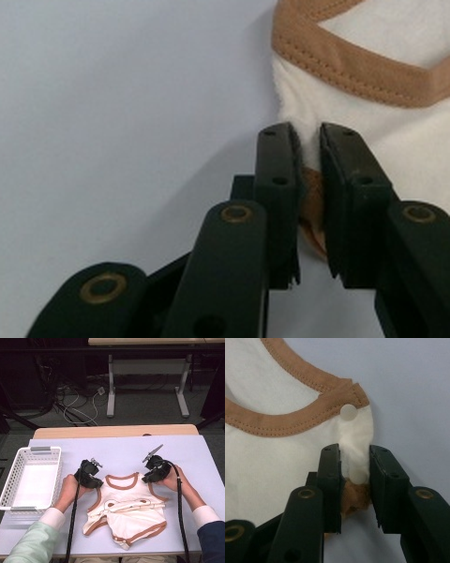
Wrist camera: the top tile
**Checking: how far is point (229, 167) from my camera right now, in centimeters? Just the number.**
11.4

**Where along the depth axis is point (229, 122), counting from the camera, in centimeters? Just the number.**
11.6

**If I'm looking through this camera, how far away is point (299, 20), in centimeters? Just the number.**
10.3

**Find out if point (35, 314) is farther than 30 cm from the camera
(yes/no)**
no

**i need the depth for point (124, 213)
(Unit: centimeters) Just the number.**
11.4

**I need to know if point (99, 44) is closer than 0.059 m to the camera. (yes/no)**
no

